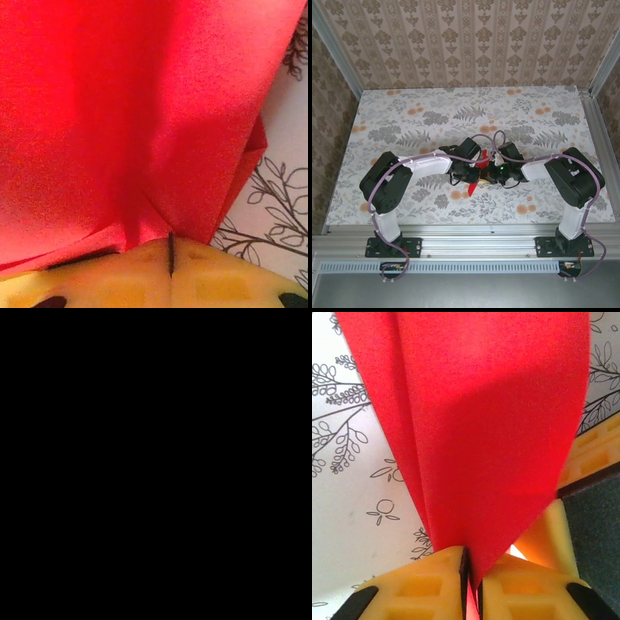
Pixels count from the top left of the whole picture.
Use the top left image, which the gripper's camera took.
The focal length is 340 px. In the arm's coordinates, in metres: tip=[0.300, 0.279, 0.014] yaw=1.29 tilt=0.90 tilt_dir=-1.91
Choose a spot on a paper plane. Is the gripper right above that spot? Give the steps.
Paper plane: pixel (112, 63)
Going straight down, the gripper lands at: (179, 250)
Gap right in the picture ≈ 0.005 m (measured parallel to the ground, though from here the point appears left of the landing spot)
Gap up in the picture ≈ 0.056 m
Picture right, in the arm's axes = (cos(yaw), sin(yaw)) = (cos(1.29), sin(1.29)) = (0.277, 0.961)
Picture up, in the arm's axes = (-sin(yaw), cos(yaw)) = (-0.961, 0.277)
Move = gap right × picture right + gap up × picture up = 0.005 × (0.277, 0.961) + 0.056 × (-0.961, 0.277) = (-0.052, 0.020) m
Target = tip + move = (0.300, 0.279) + (-0.052, 0.020) = (0.248, 0.299) m
Length of the move = √((-0.052)² + 0.020²) = 0.056 m
Lined up (within 0.02 m)? 0.056 ≥ 0.02, so no
